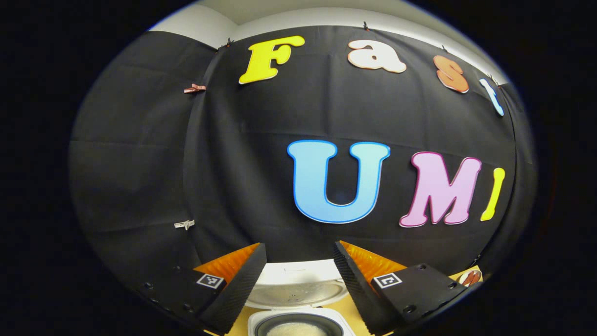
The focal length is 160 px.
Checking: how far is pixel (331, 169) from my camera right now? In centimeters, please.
48.5

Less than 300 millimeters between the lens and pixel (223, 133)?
No.

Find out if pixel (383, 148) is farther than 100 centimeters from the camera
No.

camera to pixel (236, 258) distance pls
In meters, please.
0.102

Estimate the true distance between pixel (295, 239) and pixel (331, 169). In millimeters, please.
309

